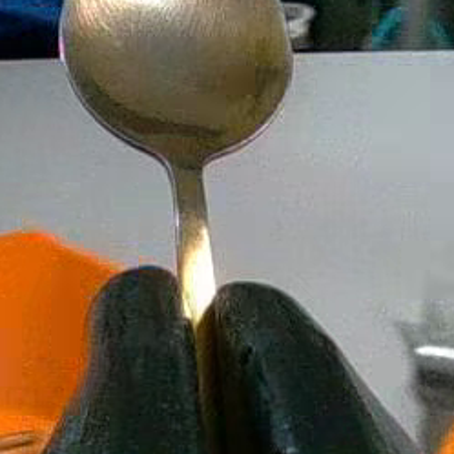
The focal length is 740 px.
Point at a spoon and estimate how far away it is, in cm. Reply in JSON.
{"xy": [175, 35], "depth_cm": 13.0}
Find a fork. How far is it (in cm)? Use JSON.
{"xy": [447, 334], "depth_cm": 32.1}
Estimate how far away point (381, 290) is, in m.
0.36
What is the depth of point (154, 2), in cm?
13.1
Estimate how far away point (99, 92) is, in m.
0.13
